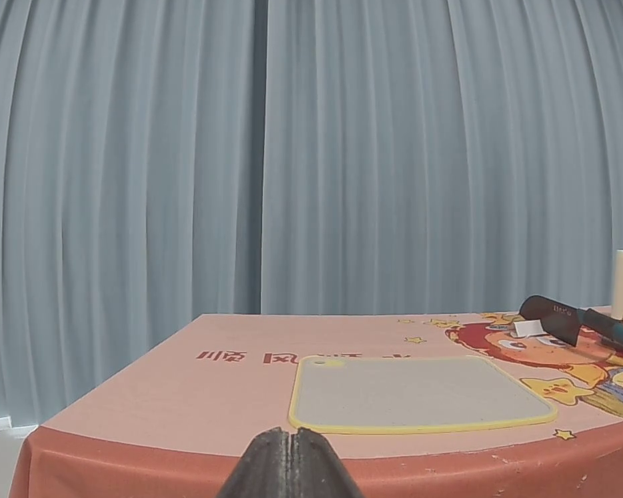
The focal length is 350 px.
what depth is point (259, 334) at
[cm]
Around 60.2 centimetres
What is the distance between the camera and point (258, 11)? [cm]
Around 130.0 centimetres
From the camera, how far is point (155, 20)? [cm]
Around 127.7 centimetres
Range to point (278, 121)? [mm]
Around 1274 millimetres
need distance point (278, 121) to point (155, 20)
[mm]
Around 773 millimetres
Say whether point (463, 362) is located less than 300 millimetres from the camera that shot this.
No
